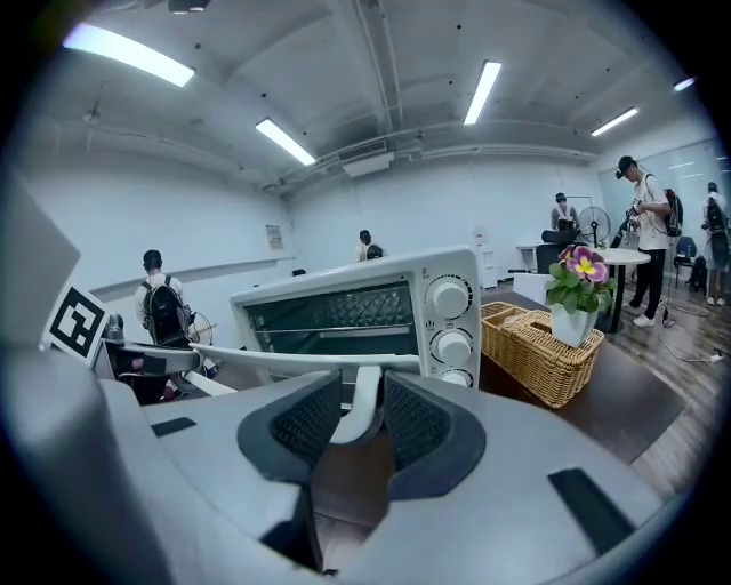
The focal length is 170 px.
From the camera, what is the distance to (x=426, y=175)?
304.2 centimetres

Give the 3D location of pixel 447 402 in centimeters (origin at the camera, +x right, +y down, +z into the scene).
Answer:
(3.4, 4.8, 6.1)

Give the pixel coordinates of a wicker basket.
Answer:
(543, 349)

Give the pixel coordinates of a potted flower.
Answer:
(578,303)

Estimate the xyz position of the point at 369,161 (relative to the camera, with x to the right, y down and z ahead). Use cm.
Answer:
(7.0, -236.3, 280.6)

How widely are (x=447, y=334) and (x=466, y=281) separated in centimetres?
6.6

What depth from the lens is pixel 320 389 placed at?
8.0 centimetres

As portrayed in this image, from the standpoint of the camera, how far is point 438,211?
124.19 inches

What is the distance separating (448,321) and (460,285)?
45 millimetres

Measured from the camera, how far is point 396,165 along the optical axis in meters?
3.142

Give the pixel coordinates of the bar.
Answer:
(286, 359)

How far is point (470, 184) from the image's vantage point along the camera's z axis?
2.850 m

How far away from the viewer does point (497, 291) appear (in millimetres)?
2752

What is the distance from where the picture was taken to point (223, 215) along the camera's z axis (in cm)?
225.1

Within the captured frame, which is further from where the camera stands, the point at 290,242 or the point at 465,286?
the point at 290,242

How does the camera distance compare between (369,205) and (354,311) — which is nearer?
(354,311)

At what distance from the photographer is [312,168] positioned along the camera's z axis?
115.93 inches

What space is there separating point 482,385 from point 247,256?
3.499 metres

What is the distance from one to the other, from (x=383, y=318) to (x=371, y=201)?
3.542m
